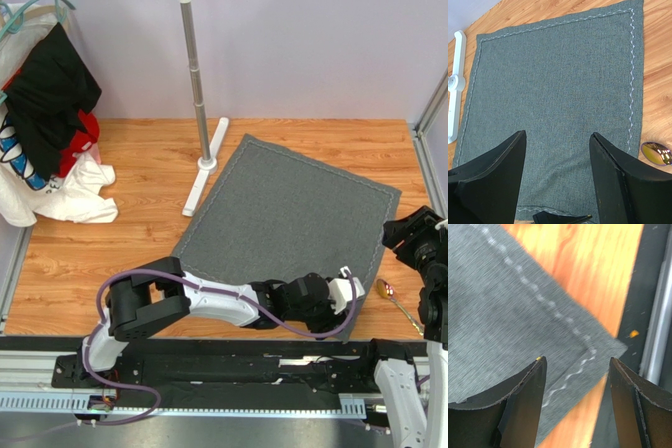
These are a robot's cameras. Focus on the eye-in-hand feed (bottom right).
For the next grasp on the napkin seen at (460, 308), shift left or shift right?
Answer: My answer: left.
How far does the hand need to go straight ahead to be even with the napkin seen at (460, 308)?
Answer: Something like 5.0 centimeters.
